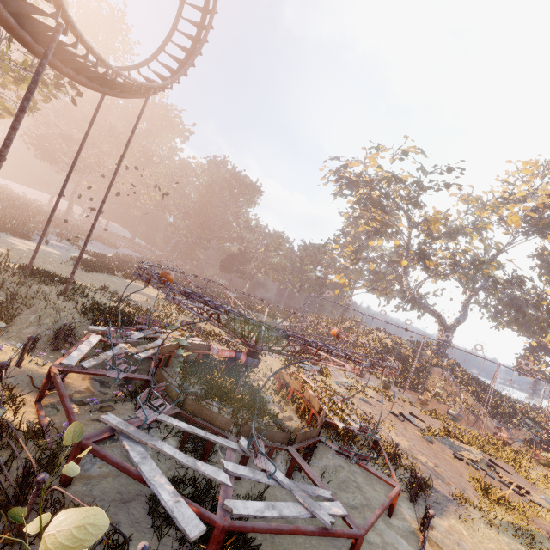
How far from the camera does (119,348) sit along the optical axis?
1012 cm

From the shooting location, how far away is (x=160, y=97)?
217 feet

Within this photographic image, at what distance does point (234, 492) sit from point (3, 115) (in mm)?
28315

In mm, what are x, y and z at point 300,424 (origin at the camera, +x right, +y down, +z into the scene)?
(1053, 6228, 11422)

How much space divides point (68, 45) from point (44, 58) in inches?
59.6

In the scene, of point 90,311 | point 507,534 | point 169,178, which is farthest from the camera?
point 169,178

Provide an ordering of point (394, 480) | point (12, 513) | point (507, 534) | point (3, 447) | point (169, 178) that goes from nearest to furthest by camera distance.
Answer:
point (12, 513), point (3, 447), point (394, 480), point (507, 534), point (169, 178)

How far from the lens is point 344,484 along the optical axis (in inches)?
349

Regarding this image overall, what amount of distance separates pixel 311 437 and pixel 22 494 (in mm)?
7099

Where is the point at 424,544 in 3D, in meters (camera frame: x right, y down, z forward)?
(3.42, 6.18, 6.31)

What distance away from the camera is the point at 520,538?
9211mm

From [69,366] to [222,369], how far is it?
21.8 feet

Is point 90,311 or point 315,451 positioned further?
point 90,311

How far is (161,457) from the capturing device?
7.12m

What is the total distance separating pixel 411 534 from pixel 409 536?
209 millimetres

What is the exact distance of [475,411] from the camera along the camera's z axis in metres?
28.0

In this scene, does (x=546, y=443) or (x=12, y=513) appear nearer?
(x=12, y=513)

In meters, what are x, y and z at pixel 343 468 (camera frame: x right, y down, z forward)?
(2.35, 6.66, 9.45)

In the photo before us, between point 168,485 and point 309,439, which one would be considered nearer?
point 168,485

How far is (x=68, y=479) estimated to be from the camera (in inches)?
210

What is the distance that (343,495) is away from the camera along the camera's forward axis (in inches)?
331

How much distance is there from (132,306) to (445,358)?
37.5 meters

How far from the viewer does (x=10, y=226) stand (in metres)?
28.0
